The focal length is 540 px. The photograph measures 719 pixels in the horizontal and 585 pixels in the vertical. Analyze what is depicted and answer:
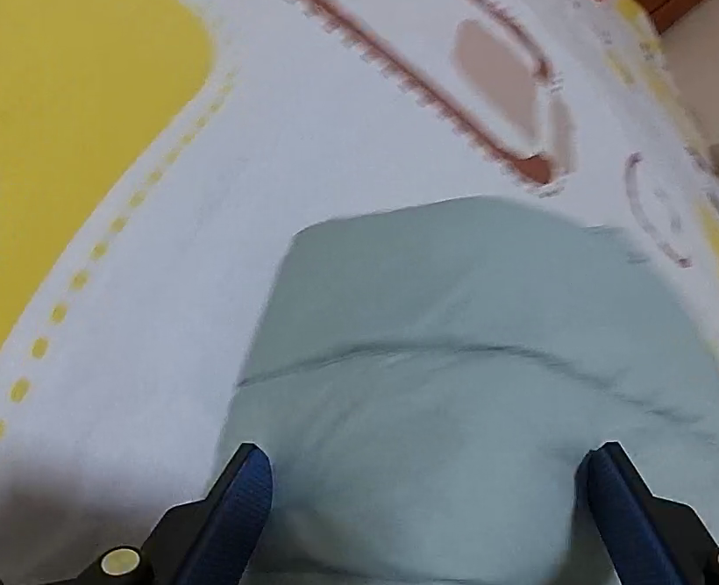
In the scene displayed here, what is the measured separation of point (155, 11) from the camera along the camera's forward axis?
187 mm

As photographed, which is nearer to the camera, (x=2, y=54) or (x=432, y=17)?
(x=2, y=54)

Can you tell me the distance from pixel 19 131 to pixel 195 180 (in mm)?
61

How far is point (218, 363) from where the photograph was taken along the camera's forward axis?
14.8cm

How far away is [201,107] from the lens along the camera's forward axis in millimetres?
183

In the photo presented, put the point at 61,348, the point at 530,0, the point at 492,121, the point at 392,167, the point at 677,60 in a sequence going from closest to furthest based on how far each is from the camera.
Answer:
the point at 61,348 → the point at 392,167 → the point at 492,121 → the point at 530,0 → the point at 677,60

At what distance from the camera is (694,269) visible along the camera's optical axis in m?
0.485

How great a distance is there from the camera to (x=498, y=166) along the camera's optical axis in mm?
303

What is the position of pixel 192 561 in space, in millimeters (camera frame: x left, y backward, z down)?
(28, -76, 42)

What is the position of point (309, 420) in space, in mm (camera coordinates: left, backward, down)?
(13, -134, 32)

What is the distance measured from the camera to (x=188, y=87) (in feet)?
0.599

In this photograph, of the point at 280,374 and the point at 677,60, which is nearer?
the point at 280,374

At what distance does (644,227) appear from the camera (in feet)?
1.412

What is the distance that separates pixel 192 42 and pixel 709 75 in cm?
144.8

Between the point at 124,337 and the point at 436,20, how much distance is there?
0.315m

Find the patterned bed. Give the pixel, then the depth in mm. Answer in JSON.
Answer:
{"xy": [99, 242], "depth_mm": 139}

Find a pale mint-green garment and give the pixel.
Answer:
(475, 364)

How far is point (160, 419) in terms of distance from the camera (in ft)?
0.427

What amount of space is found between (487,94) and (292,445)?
0.949ft
